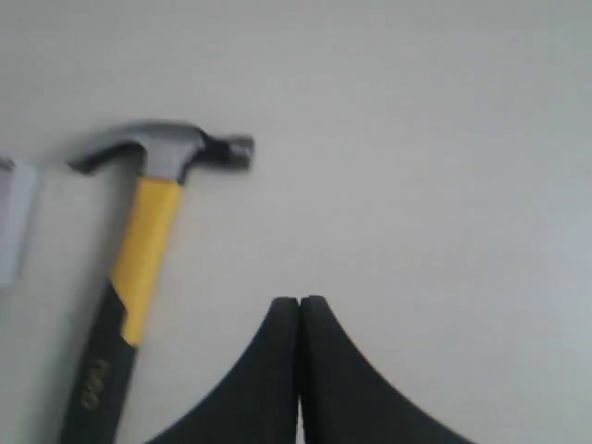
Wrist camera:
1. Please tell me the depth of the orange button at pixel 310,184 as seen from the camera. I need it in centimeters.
This image doesn't seem to have an orange button in it.
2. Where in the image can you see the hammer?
140,251
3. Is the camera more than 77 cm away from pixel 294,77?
no
